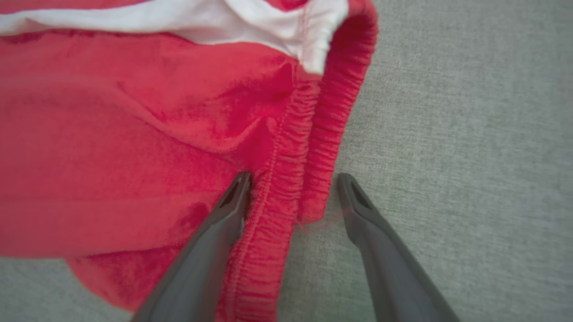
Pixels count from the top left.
1. Where along the depth axis is the spot at pixel (176, 150), counting from the camera? Tell me briefly.
Roughly 11.2 cm from the viewpoint.
2. From where this photo was taken, how far away is the spot at pixel (448, 68)? Tell me briefly.
The spot at pixel (448, 68) sits about 10.9 cm away.
3. does the spot at pixel (156, 251) sit further than 7.3 cm away from the lens
yep
4. What is the distance between the camera and the spot at pixel (391, 57)? Tell me briefly.
The spot at pixel (391, 57) sits about 11.4 cm away.
5. Between the spot at pixel (340, 250) and the spot at pixel (153, 49), what's closest to the camera? Tell me briefly.
The spot at pixel (340, 250) is closer to the camera.
6. Tell me the distance between the camera and the spot at pixel (246, 117). Tell me briefly.
The spot at pixel (246, 117) sits about 10.7 cm away.
